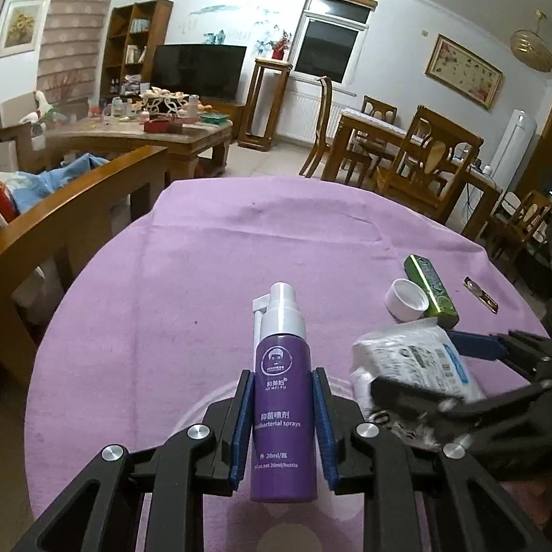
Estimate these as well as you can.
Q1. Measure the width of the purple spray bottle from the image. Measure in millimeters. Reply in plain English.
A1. 22 mm wide.

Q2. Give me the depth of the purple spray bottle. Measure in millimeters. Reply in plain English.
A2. 100 mm from the camera.

